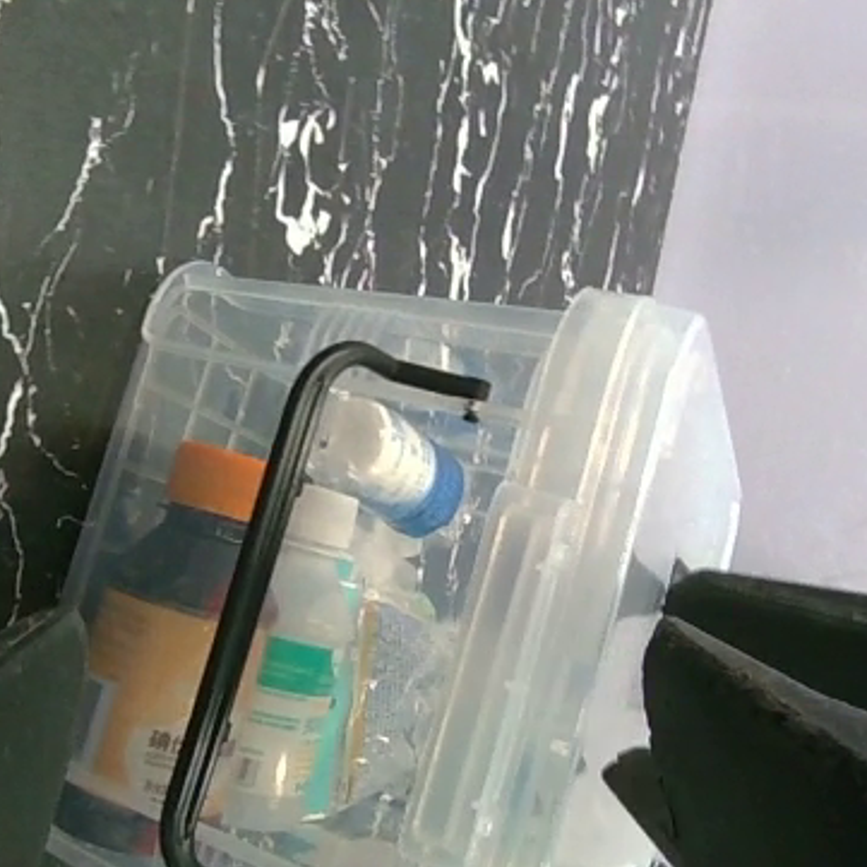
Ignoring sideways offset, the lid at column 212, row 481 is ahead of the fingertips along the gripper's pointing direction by 72mm.
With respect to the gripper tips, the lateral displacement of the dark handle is 11mm to the left.
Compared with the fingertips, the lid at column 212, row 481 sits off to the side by 37mm to the left.
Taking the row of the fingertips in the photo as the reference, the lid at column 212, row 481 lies above it.
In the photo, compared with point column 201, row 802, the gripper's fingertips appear higher.
